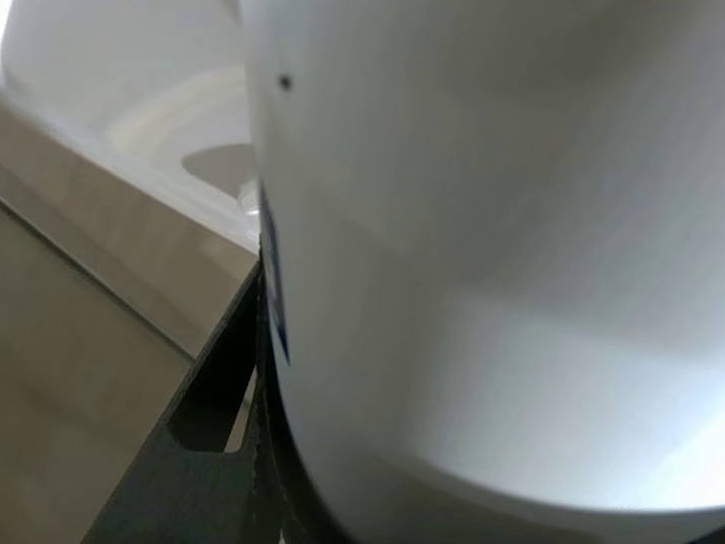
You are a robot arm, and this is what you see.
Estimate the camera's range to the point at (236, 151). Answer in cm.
29.5 cm
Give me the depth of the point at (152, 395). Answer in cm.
76.6 cm
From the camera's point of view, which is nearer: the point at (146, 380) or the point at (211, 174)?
the point at (211, 174)
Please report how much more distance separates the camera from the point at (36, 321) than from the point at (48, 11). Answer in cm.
48.4 cm
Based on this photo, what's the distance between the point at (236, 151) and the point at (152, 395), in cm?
54.7 cm
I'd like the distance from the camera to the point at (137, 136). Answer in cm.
30.0 cm
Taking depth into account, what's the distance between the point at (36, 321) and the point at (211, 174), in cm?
57.2 cm
